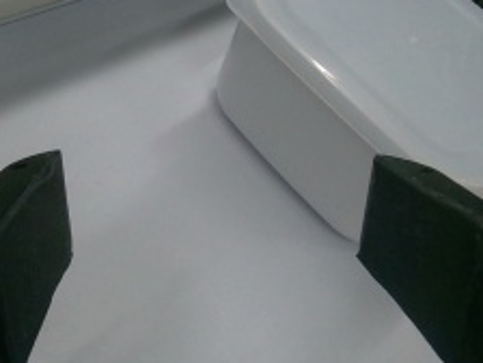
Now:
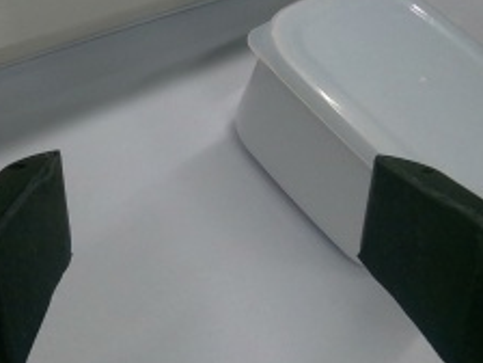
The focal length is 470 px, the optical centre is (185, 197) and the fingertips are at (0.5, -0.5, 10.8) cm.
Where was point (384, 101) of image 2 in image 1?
[376, 66]
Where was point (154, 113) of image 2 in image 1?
[130, 82]
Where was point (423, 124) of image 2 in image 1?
[418, 90]
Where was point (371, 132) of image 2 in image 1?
[364, 100]
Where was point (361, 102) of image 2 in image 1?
[351, 67]
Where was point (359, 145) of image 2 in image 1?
[353, 118]
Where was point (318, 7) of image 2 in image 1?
out of view
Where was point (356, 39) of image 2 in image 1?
out of view
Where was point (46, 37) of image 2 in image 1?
[10, 2]
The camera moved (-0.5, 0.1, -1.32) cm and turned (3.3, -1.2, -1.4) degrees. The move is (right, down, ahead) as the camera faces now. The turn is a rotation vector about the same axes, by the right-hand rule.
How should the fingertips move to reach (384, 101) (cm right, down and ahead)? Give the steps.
In image 1: (376, 66)
Lens distortion: small
Corrected for the turn = (376, 66) rotated by (-3.3, 1.2, 1.4) degrees = (388, 98)
Disparity in x = 388 - 384 = 4 px, too small to triangulate
Depth by eye: about 19.2 cm
Right of the camera = (x - centre x) * depth / focal length = (384 - 185) * 19.2 / 470 = 8.1 cm
Down from the camera = (y - centre y) * depth / focal length = (101 - 197) * 19.2 / 470 = -3.9 cm
Offset = (right, down, depth) - fingertips = (8.1, -3.9, 19.2) - (0.5, -0.5, 10.8) = (7.6, -3.4, 8.4) cm
Between the fingers? no
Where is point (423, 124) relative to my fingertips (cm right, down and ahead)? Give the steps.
In image 1: (418, 90)
Lens distortion: small
Corrected for the turn = (418, 90) rotated by (-3.3, 1.2, 1.4) degrees = (430, 123)
Disparity in x = 430 - 423 = 7 px, too small to triangulate
Depth by eye: about 19.0 cm
Right of the camera = (x - centre x) * depth / focal length = (423 - 185) * 19.0 / 470 = 9.6 cm
Down from the camera = (y - centre y) * depth / focal length = (124 - 197) * 19.0 / 470 = -3.0 cm
Offset = (right, down, depth) - fingertips = (9.6, -3.0, 19.0) - (0.5, -0.5, 10.8) = (9.1, -2.5, 8.2) cm
Between the fingers? no
